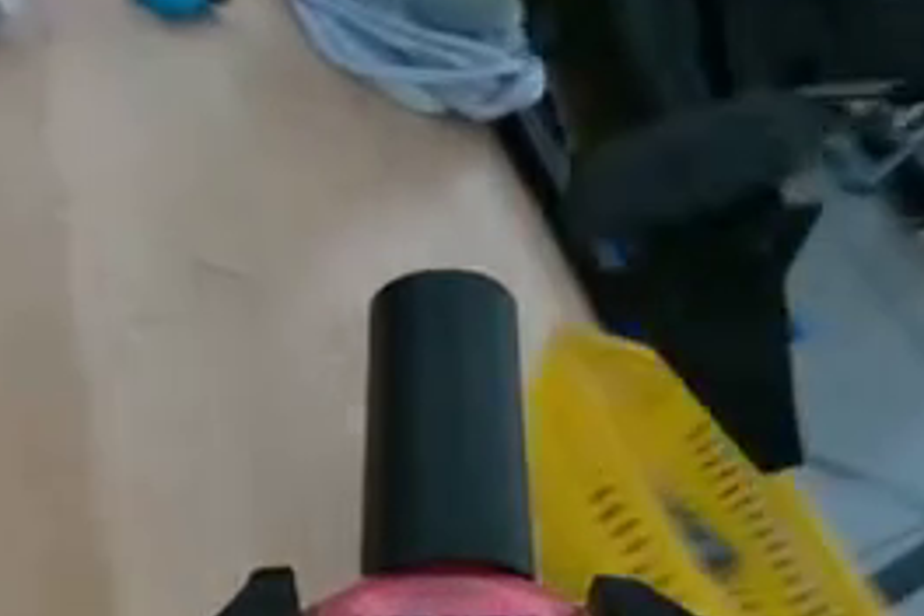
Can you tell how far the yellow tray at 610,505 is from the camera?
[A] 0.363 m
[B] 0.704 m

[A] 0.363 m

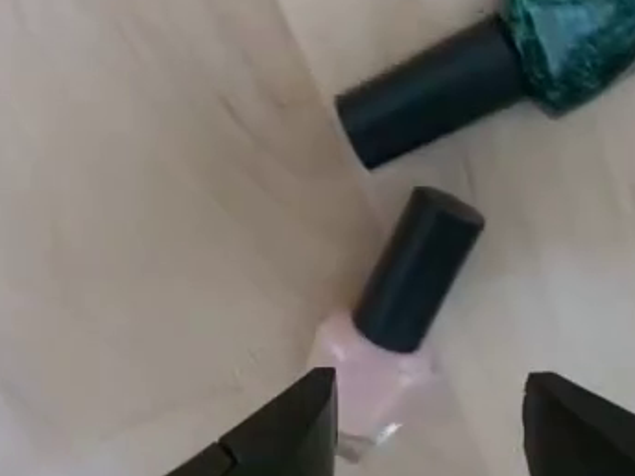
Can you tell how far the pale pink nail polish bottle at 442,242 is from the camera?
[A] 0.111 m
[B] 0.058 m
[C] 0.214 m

[A] 0.111 m

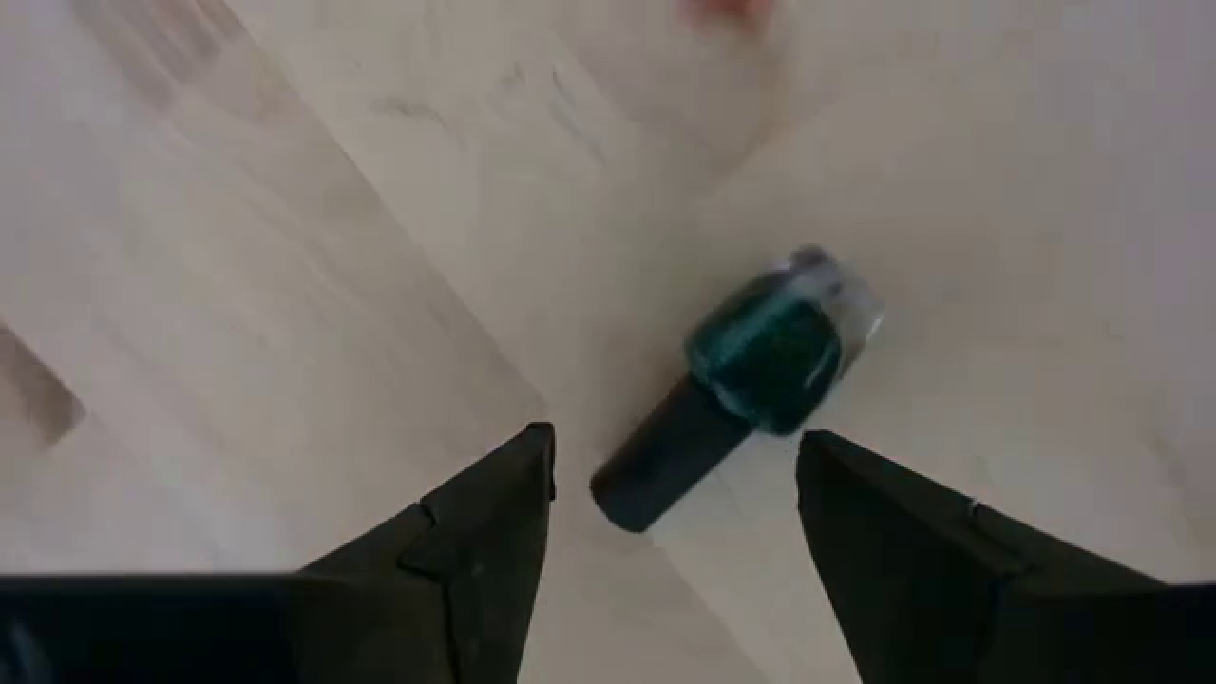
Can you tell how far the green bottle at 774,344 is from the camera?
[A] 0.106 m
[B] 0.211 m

[A] 0.106 m

